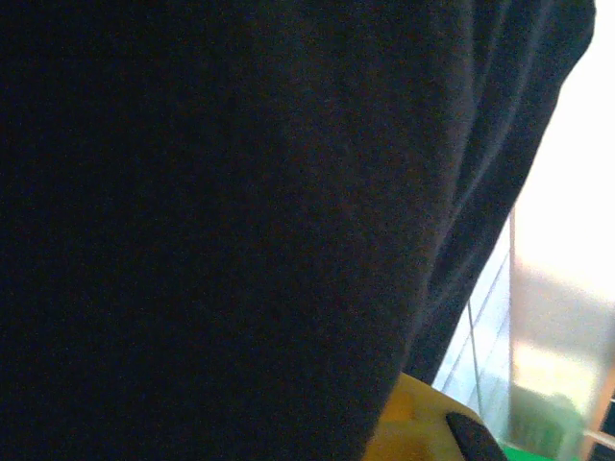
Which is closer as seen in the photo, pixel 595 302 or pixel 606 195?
pixel 606 195

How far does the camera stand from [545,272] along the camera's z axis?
1.255 ft

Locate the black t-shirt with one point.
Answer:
(211,211)

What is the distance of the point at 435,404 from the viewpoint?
0.216 feet

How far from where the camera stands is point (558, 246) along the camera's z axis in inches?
13.82

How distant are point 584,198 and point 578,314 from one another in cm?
16.4

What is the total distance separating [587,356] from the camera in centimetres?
44.4

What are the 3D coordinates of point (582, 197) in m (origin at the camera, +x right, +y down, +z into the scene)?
(0.225, -0.029, 0.305)

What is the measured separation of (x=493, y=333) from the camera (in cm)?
38.9

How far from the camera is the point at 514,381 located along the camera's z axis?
0.569 m

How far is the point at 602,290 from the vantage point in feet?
1.193

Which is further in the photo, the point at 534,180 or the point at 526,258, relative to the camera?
the point at 526,258

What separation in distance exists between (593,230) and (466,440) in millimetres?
348

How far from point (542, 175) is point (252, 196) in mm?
308

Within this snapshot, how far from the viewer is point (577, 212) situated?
317mm

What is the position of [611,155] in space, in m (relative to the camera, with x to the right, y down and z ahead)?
(0.221, -0.056, 0.272)

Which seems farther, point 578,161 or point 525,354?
point 525,354

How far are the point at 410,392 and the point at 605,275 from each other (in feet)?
1.249
